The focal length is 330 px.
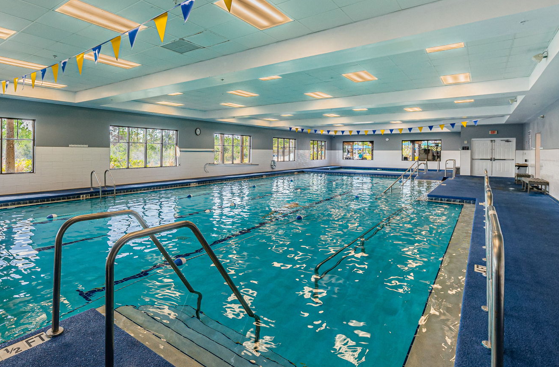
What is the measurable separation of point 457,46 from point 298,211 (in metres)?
4.50

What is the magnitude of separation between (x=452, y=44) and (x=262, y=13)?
12.3 feet

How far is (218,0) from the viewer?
4.11 meters

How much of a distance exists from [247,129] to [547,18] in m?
15.0

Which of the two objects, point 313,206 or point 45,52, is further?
point 313,206

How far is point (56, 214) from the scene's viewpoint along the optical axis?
6.70 metres

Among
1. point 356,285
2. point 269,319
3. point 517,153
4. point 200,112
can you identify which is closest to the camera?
point 269,319

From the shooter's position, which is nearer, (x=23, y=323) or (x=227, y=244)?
(x=23, y=323)

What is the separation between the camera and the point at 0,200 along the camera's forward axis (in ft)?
24.1

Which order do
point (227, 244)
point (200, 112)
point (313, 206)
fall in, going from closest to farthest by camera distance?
point (227, 244), point (313, 206), point (200, 112)

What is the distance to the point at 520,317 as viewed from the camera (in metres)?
2.75

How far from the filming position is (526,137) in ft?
58.3

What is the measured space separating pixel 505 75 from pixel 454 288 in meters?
7.54

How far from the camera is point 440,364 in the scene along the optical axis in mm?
2271

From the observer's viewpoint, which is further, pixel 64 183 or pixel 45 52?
pixel 64 183

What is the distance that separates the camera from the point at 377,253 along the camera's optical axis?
5.09 m

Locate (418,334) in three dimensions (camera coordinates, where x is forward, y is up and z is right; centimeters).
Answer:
(275, -117, 103)

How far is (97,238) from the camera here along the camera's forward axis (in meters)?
5.13

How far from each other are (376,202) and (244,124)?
967 cm

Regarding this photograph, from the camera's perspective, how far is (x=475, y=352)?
7.23 feet

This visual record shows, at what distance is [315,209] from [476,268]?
5057mm

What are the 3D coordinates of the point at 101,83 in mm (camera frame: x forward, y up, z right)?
(8244, 2747, -4894)

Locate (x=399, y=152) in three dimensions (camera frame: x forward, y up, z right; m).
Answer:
(25.03, 2.13, 8.04)
